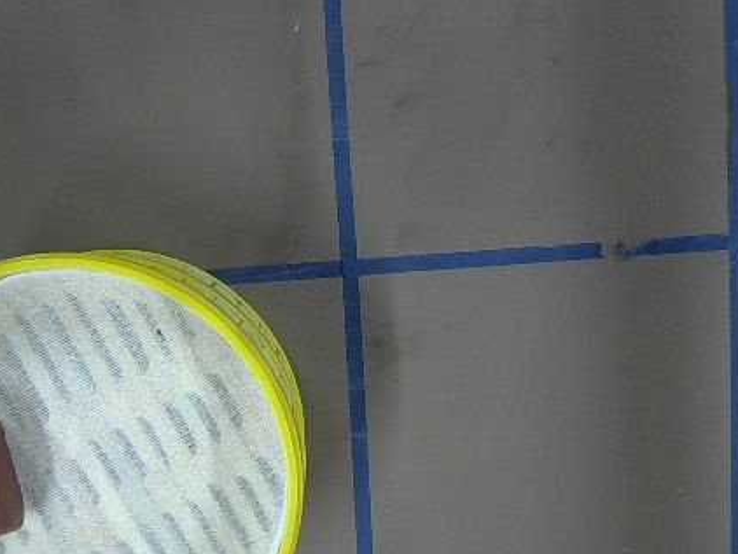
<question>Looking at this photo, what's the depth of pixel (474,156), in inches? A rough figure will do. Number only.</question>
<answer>20</answer>
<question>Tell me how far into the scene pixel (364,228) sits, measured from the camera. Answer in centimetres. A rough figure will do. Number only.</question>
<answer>49</answer>
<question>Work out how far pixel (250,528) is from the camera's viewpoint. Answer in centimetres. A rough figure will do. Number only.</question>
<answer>42</answer>
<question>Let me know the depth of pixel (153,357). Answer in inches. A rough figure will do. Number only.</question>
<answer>17</answer>
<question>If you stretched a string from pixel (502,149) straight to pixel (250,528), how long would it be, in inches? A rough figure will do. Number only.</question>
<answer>10</answer>
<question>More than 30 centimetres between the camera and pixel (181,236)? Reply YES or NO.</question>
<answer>YES</answer>
